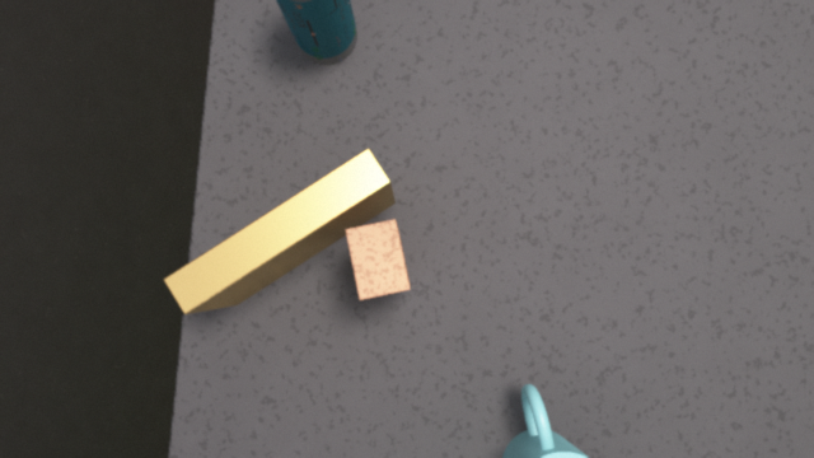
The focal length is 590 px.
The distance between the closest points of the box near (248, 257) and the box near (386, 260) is 1.1 cm.
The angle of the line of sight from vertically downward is 4°.
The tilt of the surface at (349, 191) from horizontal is 0°.
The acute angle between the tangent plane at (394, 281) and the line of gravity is 90°.
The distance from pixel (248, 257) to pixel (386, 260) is 9.1 cm.
